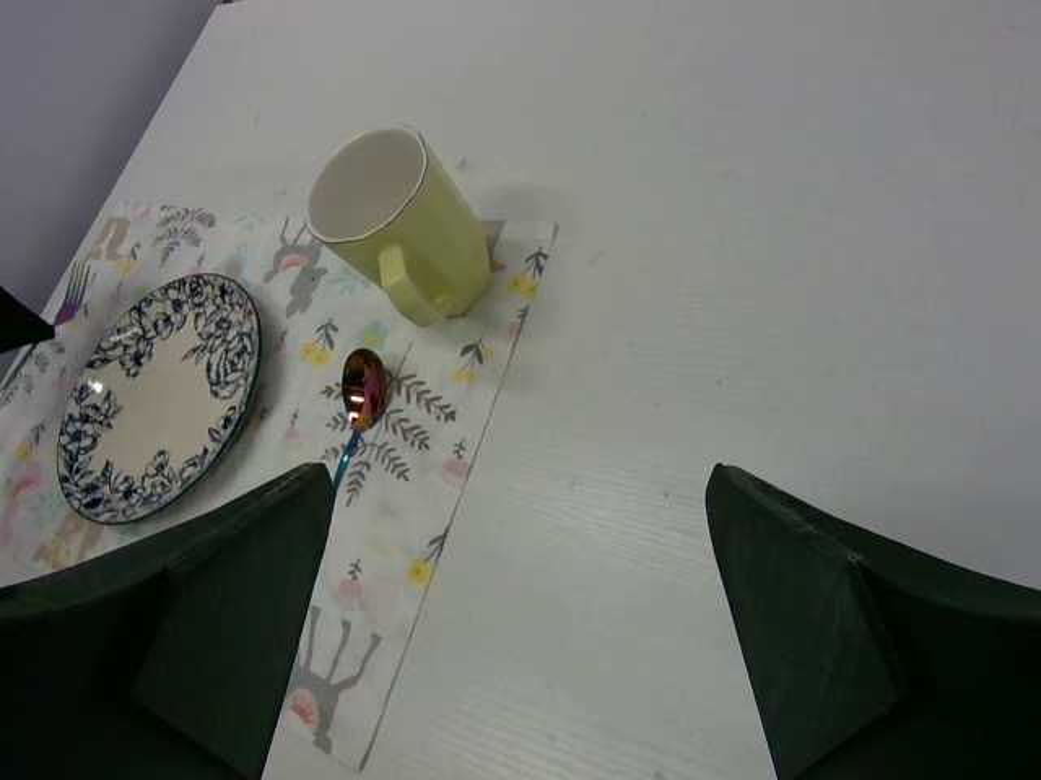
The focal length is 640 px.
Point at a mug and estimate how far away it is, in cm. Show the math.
Position in the image: (410, 247)
Edges: (333, 155), (483, 290)
Apparent size = sqrt((483 - 333)**2 + (290 - 155)**2) = 202 px
Physical size ~ 12.2 cm
Depth = focal length * physical size / apparent size = 640 * 12.2 / 202 = 38.7 cm
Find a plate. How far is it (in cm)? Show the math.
Position in the image: (160, 397)
Edges: (75, 511), (241, 290)
Apparent size = sqrt((241 - 75)**2 + (511 - 290)**2) = 276 px
Physical size ~ 21.1 cm
Depth = focal length * physical size / apparent size = 640 * 21.1 / 276 = 48.9 cm
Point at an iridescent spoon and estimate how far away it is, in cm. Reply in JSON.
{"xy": [366, 389], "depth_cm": 41.9}
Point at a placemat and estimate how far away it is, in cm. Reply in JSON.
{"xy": [319, 307], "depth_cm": 49.5}
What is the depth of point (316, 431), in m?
0.446
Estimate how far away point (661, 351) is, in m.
0.368
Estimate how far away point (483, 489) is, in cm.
37.8
